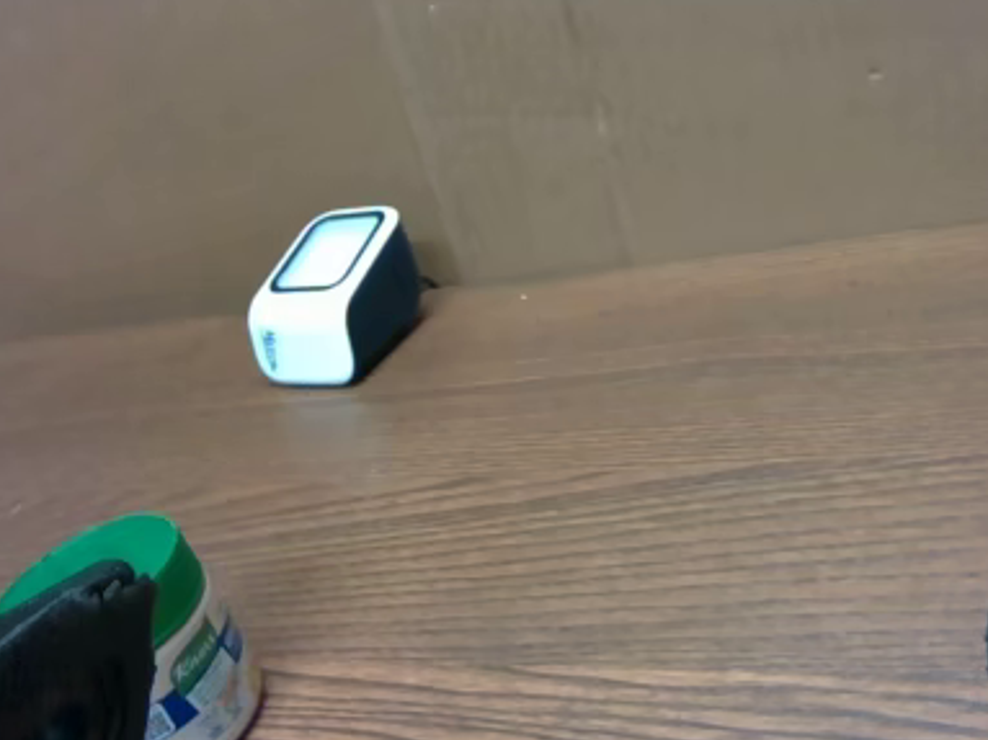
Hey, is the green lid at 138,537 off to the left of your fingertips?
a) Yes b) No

a)

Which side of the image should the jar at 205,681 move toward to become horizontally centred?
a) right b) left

a)

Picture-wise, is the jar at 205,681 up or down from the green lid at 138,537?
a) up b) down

b)

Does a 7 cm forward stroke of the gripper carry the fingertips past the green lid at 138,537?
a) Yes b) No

b)

